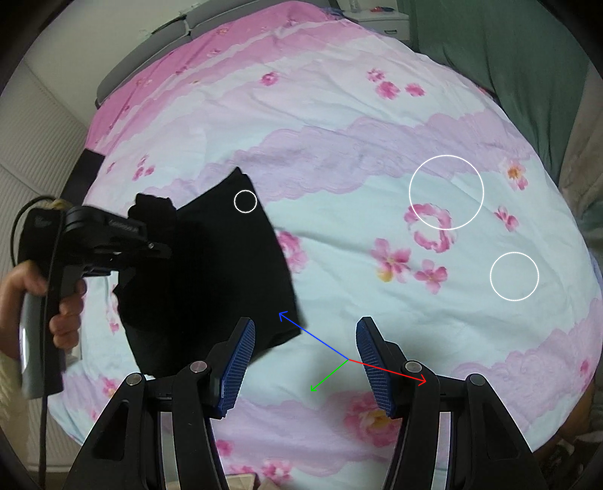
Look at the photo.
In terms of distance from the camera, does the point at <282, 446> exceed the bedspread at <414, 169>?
no
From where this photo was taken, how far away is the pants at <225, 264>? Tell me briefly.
I'd estimate 296 millimeters.
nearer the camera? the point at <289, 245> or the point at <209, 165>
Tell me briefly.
The point at <289, 245> is nearer the lens.
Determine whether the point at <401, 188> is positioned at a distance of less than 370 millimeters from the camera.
yes
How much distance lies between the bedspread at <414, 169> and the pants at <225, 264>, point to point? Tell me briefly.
Just about 290 millimeters.
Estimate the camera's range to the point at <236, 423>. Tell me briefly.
Approximately 248 millimeters.
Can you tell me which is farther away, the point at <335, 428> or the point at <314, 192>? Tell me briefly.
The point at <314, 192>, it's more distant.
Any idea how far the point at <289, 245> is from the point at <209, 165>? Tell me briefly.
Roughly 229 millimeters.
